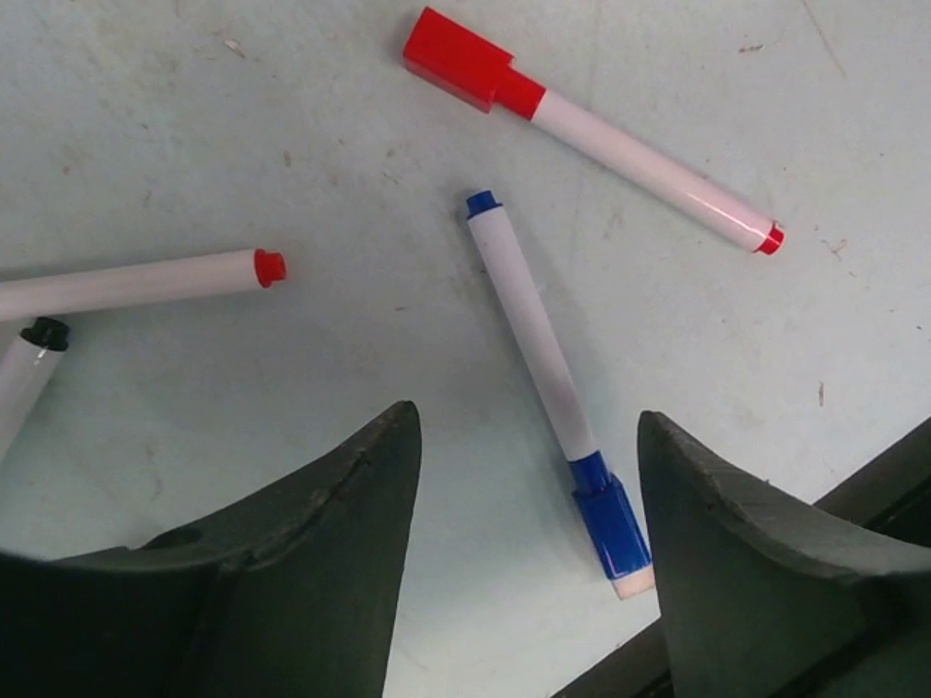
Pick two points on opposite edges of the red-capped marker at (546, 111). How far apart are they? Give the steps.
Actual span: about 10.5 cm
Endpoints: (412, 35), (780, 245)
Span in pixels = sqrt((780 - 412)^2 + (245 - 35)^2) = 424 px
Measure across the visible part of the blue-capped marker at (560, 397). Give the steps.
Actual span: about 11.3 cm
Endpoints: (479, 194), (639, 592)
Span in pixels = sqrt((639 - 479)^2 + (592 - 194)^2) = 429 px
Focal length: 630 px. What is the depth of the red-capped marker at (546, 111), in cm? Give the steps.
Depth = focal length * actual span / span in pixels = 630 * 10.5 / 424 = 15.6 cm
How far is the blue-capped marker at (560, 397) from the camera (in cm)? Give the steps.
Depth = focal length * actual span / span in pixels = 630 * 11.3 / 429 = 16.6 cm
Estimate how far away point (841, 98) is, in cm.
16.7
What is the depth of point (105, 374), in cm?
15.7
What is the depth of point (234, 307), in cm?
15.8
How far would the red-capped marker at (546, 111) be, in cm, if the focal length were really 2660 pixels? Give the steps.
Depth = focal length * actual span / span in pixels = 2660 * 10.5 / 424 = 65.9 cm
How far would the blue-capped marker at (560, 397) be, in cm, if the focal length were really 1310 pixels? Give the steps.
Depth = focal length * actual span / span in pixels = 1310 * 11.3 / 429 = 34.5 cm
